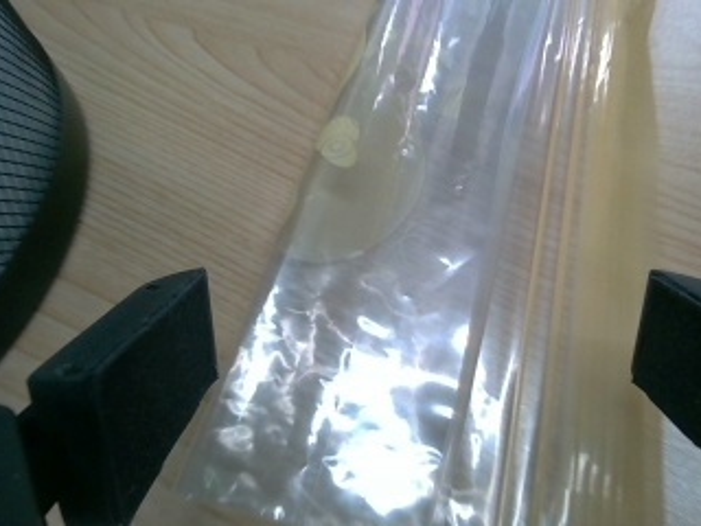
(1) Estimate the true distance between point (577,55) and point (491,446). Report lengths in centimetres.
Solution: 12.9
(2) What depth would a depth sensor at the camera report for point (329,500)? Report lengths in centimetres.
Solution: 10.5
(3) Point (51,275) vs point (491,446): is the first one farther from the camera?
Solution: Yes
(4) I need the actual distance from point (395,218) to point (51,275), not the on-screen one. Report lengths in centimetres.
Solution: 9.9
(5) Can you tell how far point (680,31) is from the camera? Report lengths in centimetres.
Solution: 15.4
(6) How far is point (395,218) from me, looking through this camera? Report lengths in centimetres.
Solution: 13.5
